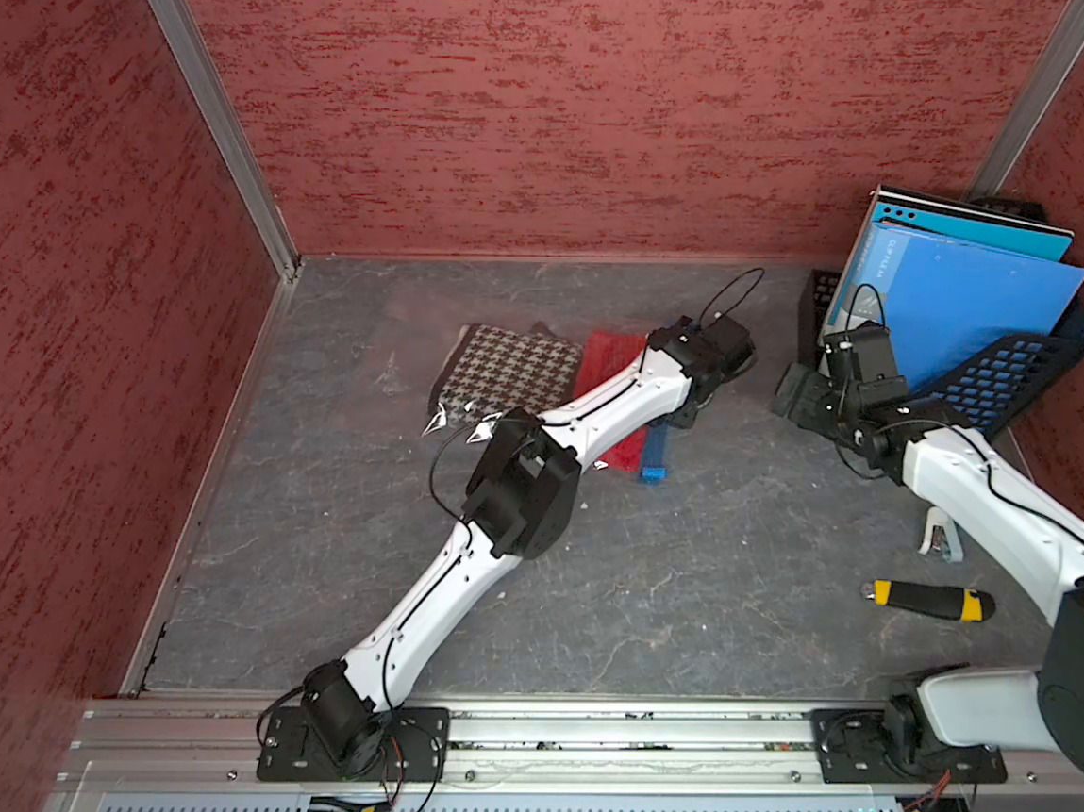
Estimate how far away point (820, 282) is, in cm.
111.8
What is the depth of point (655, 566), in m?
0.888
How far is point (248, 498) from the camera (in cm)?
94.3
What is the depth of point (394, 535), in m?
0.913
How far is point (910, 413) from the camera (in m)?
0.627
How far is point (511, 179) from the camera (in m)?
1.122
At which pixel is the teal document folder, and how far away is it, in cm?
(891, 209), 87.6 cm
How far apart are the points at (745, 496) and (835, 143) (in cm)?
56.0
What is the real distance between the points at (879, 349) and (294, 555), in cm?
75.9
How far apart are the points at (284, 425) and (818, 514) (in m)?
0.782
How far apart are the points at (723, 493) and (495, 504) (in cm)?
40.7
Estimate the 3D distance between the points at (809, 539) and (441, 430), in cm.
52.9
